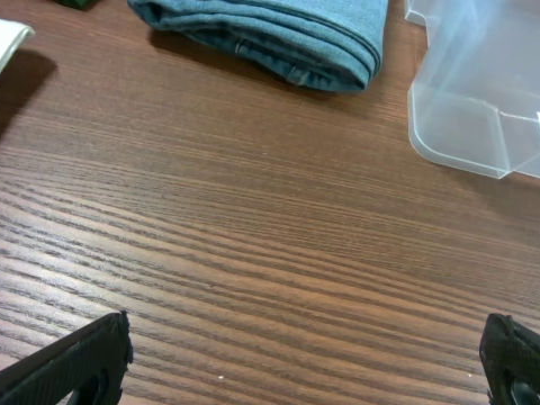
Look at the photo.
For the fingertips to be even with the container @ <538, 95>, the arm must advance 134 millimeters.
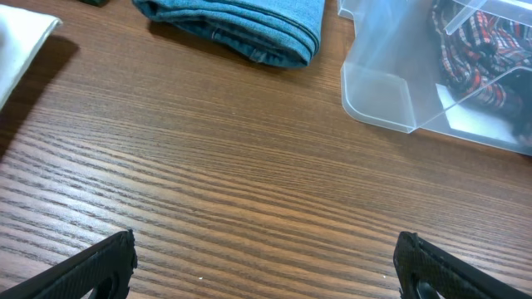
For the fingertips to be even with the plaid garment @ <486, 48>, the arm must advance 116 millimeters.
